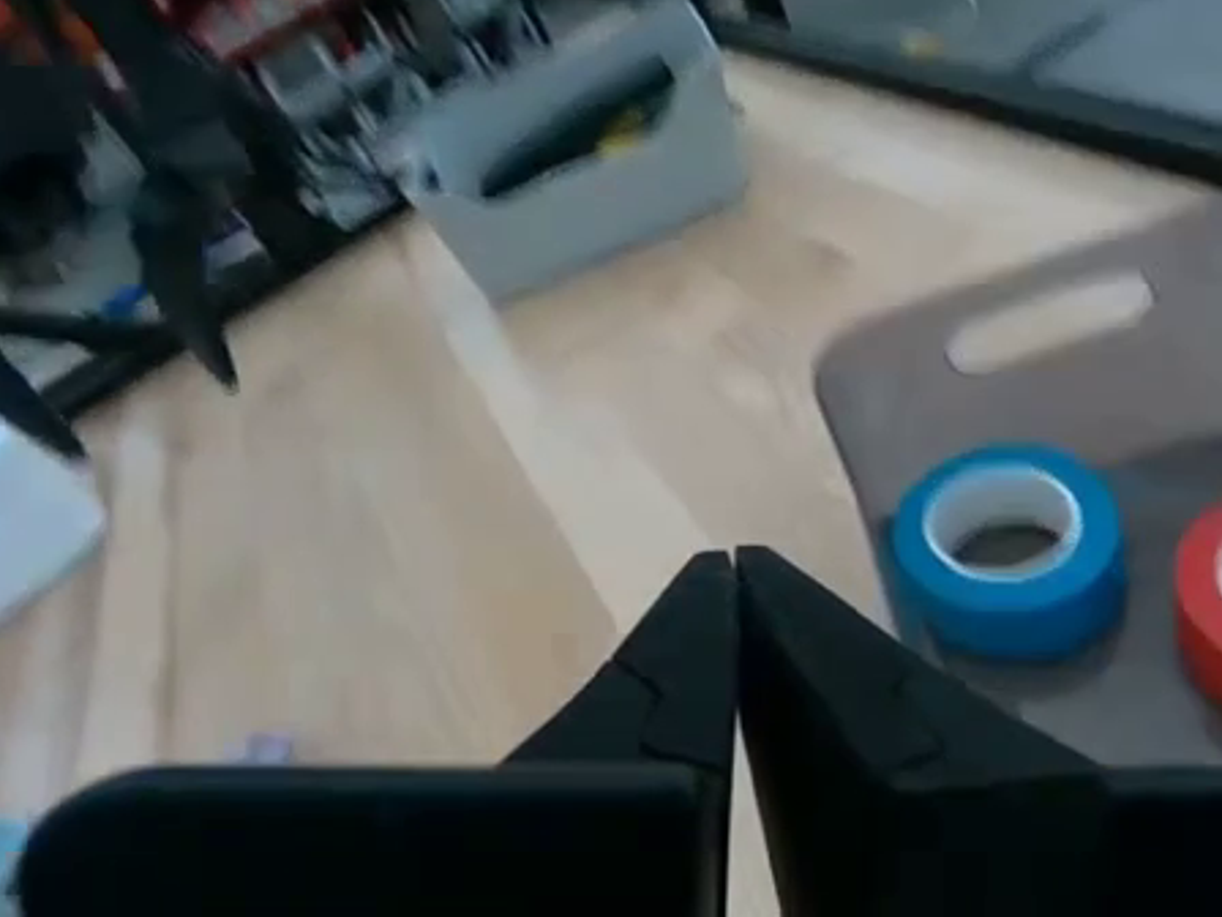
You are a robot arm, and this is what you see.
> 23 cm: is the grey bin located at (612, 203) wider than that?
nope
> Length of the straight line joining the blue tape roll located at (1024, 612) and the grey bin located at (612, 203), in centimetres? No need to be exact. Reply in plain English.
Around 34 cm.
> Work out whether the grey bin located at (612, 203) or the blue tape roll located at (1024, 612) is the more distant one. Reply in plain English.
The farther one is the grey bin.
